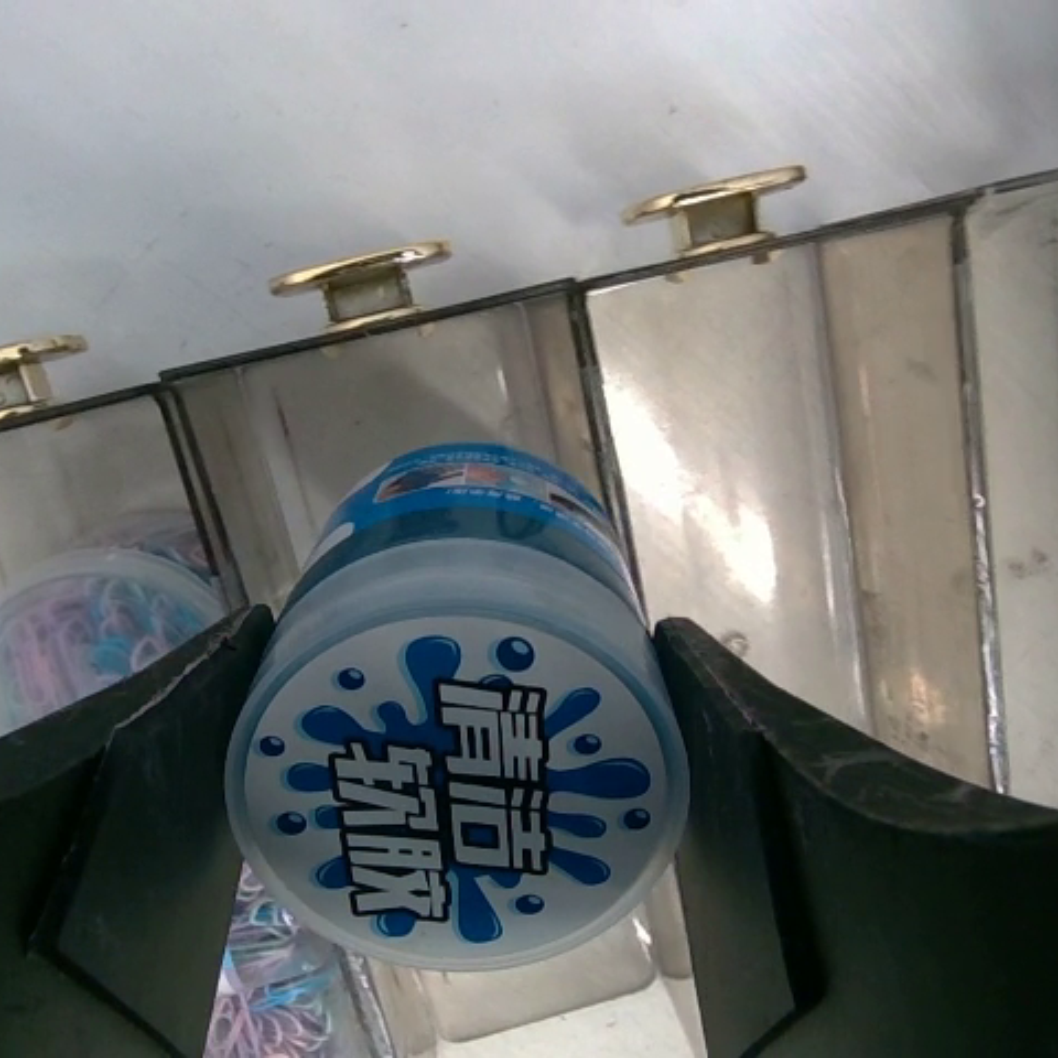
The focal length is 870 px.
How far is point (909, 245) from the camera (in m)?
0.189
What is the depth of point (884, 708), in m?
0.260
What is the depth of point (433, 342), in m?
0.224
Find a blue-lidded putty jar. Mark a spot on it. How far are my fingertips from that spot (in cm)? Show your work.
Where the fingertips would meet: pixel (465, 635), depth ≈ 14.9 cm
Blue-lidded putty jar: pixel (457, 792), depth ≈ 11.4 cm
Ahead = object depth − fingertip depth = 11.4 − 14.9 = -3.5 cm
Right of the fingertips ≈ 0.0 cm
Down from the fingertips ≈ 1.7 cm
Straight-line distance = √(ahead² + right² + down²) = √((-3.5)² + 0.0² + 1.7²) = 3.9 cm
